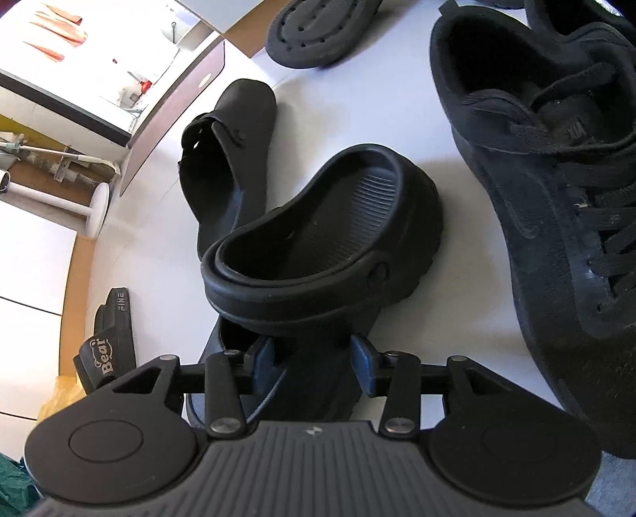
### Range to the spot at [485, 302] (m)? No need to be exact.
0.17

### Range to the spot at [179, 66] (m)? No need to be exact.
1.29

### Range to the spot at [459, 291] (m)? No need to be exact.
0.18

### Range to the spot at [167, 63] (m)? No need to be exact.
1.62

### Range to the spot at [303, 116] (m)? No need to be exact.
0.34

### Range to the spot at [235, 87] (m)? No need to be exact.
0.36

